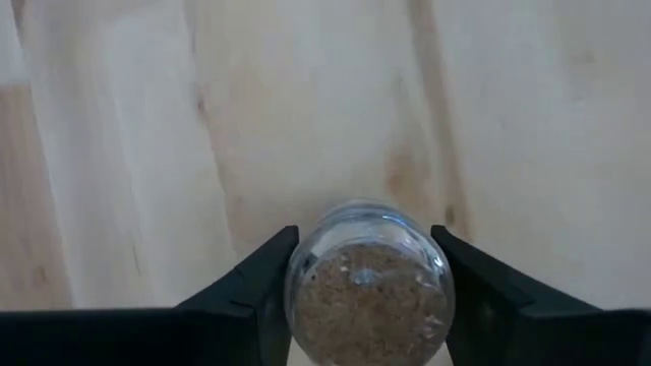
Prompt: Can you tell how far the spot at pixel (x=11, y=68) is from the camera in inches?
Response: 6.2 in

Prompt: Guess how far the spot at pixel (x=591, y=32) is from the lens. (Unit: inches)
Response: 4.4 in

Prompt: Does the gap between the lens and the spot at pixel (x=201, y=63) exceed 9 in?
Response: No

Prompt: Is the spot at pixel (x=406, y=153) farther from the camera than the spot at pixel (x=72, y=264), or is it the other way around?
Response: The spot at pixel (x=72, y=264)

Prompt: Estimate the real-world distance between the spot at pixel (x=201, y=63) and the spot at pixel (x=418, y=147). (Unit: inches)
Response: 3.8 in

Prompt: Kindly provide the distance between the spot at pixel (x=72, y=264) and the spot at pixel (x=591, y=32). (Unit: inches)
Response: 9.2 in

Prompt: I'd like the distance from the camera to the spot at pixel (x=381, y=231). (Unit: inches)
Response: 2.9 in

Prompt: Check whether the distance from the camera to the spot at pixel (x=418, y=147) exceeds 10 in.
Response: No

